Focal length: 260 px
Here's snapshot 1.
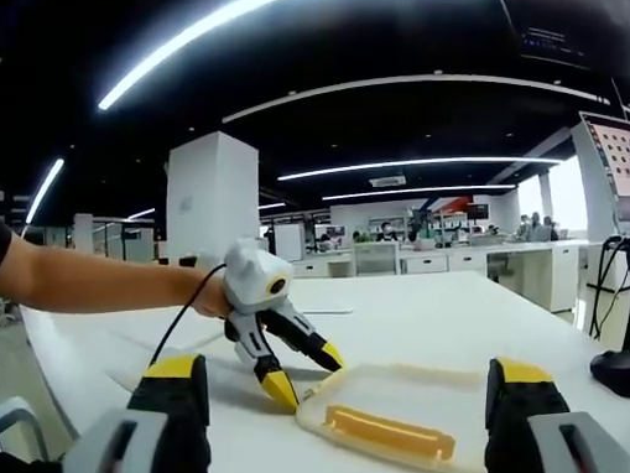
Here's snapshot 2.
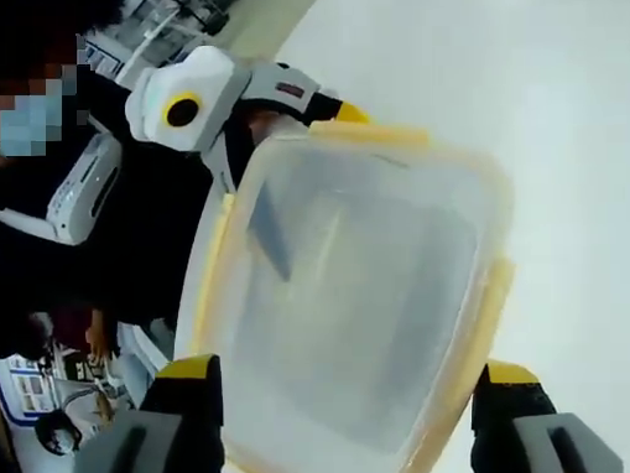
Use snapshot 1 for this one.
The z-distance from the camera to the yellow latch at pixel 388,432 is 15 centimetres.
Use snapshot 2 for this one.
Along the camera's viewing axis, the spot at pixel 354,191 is 20 centimetres out.
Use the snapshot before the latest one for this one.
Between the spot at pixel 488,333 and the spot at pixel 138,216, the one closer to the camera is the spot at pixel 488,333.
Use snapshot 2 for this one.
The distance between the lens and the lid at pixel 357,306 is 18 centimetres.
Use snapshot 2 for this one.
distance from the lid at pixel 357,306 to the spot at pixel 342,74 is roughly 23 centimetres
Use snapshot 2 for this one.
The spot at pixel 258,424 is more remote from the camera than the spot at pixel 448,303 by 5 centimetres.
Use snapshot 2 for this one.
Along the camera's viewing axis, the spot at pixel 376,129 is 11 centimetres out.
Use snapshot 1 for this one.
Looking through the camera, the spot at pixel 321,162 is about 497 centimetres away.
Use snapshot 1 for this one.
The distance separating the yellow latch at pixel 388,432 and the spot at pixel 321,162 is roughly 507 centimetres.
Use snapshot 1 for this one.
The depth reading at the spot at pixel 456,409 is 18 centimetres.
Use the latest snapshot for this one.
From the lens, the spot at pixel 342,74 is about 24 centimetres away.
